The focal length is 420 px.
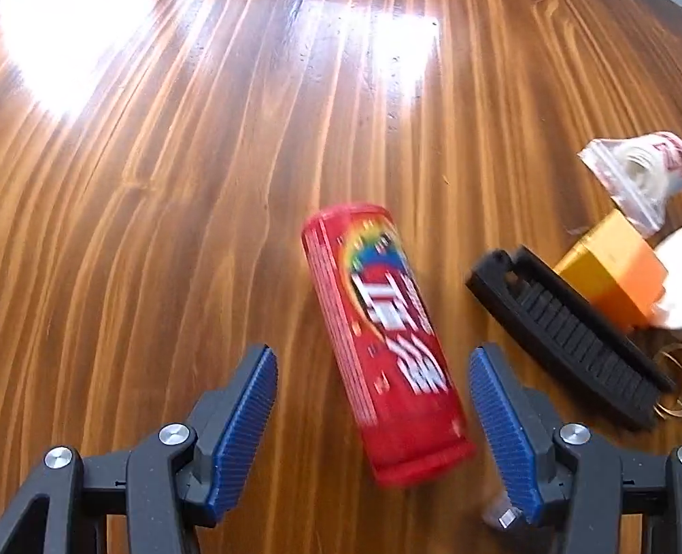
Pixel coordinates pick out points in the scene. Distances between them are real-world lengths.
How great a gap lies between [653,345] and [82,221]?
0.259m

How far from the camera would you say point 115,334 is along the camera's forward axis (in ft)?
0.464

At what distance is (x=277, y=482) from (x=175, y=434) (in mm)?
62

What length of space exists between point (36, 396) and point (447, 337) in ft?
0.537

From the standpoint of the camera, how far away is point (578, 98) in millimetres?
223

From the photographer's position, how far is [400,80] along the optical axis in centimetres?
20.7

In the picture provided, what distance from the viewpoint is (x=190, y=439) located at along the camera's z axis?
0.257 ft

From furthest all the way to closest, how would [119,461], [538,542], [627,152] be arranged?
[627,152] > [538,542] > [119,461]

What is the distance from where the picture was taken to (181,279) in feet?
0.501

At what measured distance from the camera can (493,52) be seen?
230 mm

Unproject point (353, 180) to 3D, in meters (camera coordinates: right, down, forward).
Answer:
(0.005, -0.042, 0.177)

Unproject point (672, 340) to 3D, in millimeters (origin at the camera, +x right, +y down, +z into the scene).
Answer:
(147, 32, 143)

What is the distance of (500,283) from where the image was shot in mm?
146

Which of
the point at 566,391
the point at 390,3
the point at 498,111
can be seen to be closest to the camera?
the point at 566,391

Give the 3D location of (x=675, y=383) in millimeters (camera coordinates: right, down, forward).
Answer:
(151, 53, 142)

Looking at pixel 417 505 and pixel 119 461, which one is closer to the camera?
pixel 119 461

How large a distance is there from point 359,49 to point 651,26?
387mm

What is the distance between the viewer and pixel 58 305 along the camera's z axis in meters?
0.142

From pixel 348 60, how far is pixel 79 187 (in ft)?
0.511

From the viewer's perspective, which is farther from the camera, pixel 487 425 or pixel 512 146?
pixel 512 146

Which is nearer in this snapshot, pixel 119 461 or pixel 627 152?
pixel 119 461

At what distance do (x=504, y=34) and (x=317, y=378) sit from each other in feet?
0.849

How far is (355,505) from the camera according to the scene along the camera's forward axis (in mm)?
127
